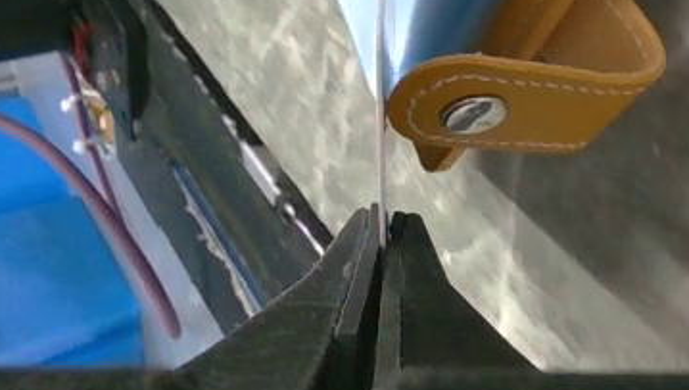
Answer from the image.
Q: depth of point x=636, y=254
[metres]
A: Estimated at 0.15 metres.
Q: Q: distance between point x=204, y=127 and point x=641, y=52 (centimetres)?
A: It comes to 25 centimetres.
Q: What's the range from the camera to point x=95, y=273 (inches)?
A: I'd estimate 23 inches.
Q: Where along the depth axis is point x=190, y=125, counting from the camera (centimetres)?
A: About 37 centimetres from the camera.
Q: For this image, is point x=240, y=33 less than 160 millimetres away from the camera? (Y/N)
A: N
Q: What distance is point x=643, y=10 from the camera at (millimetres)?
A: Estimated at 134 millimetres.
